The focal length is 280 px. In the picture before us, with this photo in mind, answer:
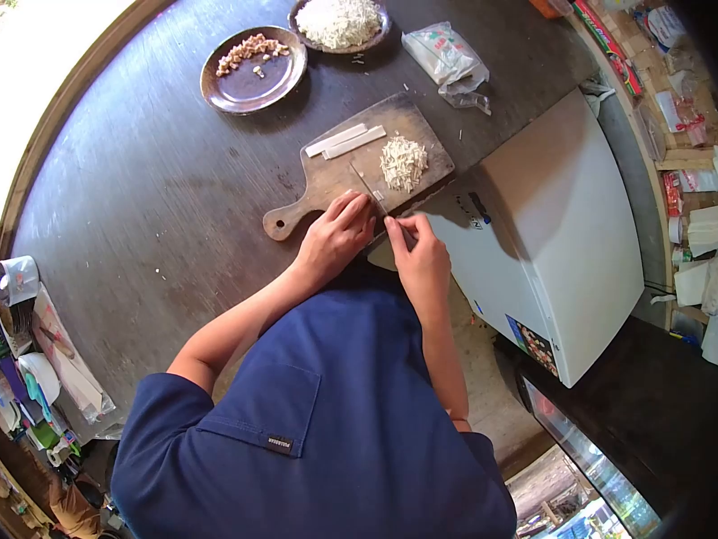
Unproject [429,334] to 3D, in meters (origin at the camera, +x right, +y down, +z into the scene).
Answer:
(0.098, 0.089, 0.365)

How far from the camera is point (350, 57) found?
38.5cm

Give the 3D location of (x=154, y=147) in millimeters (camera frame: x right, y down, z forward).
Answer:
(-387, -235, 384)

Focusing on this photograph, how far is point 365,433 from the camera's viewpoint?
0.212 metres

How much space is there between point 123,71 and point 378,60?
59.2 centimetres

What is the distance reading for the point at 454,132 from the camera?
42.9 centimetres

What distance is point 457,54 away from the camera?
33.6cm

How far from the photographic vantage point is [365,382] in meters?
0.271

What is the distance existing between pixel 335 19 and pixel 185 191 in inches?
16.41

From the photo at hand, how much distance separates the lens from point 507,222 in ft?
1.957

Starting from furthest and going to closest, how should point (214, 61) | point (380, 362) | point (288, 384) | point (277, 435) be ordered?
point (214, 61)
point (380, 362)
point (288, 384)
point (277, 435)

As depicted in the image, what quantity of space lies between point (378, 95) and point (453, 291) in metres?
1.224

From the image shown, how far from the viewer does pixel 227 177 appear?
0.412m

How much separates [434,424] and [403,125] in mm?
425

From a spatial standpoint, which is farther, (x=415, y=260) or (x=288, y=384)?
(x=415, y=260)

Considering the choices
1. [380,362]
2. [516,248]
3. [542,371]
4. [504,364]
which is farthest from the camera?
[504,364]

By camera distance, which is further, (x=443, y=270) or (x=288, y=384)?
(x=443, y=270)

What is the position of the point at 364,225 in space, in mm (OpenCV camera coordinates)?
(8, -67, 416)

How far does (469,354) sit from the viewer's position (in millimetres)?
1568

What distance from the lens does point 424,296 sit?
1.166 ft

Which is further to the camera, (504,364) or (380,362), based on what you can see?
(504,364)

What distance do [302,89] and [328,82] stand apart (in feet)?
0.156

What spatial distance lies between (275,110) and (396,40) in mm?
268
